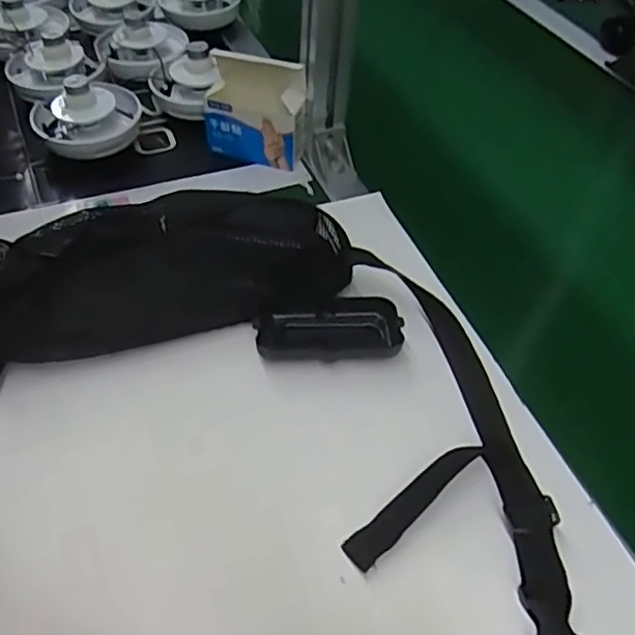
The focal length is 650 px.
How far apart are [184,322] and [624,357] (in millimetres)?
831

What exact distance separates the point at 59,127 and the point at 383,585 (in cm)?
54.4

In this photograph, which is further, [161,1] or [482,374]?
[161,1]

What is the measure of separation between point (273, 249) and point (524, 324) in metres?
0.722

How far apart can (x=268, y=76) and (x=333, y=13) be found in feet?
0.269

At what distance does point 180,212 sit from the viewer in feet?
1.727

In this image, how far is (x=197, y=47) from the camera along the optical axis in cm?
69.2

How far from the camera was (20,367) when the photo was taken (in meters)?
0.471

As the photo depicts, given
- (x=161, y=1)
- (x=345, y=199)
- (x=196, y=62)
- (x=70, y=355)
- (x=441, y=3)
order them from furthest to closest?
(x=441, y=3) → (x=161, y=1) → (x=196, y=62) → (x=345, y=199) → (x=70, y=355)

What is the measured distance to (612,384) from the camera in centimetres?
112.2

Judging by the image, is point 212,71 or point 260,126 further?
point 212,71

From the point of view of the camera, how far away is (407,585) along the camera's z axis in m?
0.397

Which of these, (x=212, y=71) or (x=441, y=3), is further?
(x=441, y=3)

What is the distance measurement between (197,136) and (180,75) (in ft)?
0.254

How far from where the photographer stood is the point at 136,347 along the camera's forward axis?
0.498m

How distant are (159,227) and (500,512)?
0.314 meters

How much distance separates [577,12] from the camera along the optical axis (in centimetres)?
96.7

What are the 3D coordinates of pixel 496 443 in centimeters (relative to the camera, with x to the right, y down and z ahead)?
(11.9, 8.4, 44.4)

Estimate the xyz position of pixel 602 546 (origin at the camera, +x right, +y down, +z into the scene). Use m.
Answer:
(0.173, 0.139, 0.412)

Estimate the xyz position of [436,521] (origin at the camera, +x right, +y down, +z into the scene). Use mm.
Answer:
(73, 126, 412)

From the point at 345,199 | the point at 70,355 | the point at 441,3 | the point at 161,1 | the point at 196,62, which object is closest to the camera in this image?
the point at 70,355

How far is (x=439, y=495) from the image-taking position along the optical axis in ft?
1.377

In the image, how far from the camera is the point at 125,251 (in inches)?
19.28
